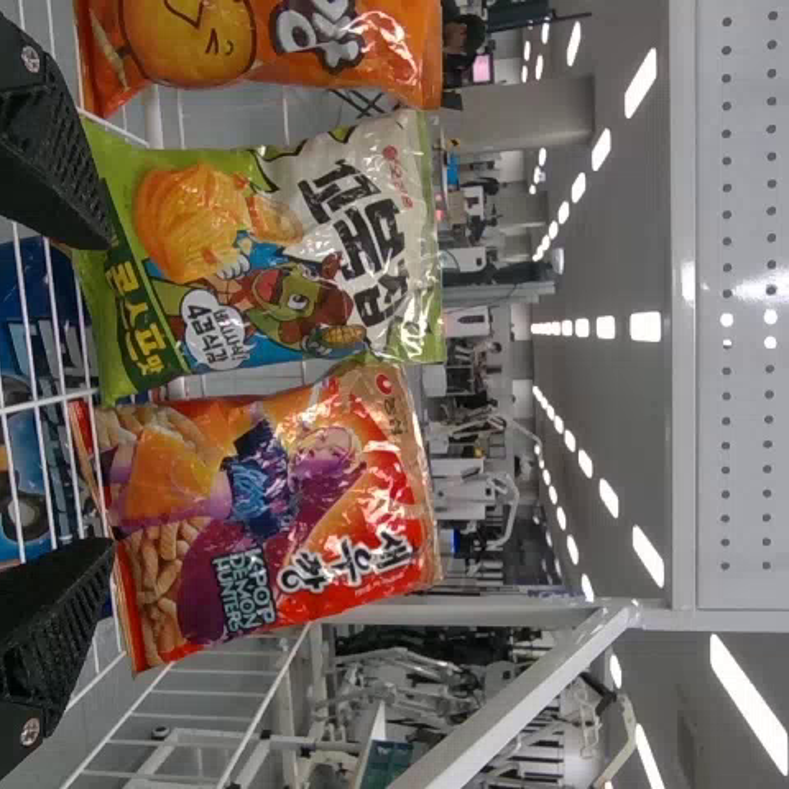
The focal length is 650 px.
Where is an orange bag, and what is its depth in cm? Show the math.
Pixel: (382, 45)
Edges: (83, 58), (441, 58)
Span in the image = 441 − 83 = 358 px
Actual span ≈ 22.0 cm
Distance = focal length × actual span / span in the image = 650 × 22.0 / 358 = 39.9 cm
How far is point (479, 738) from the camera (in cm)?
30.5
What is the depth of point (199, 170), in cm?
36.6
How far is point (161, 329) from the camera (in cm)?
36.0
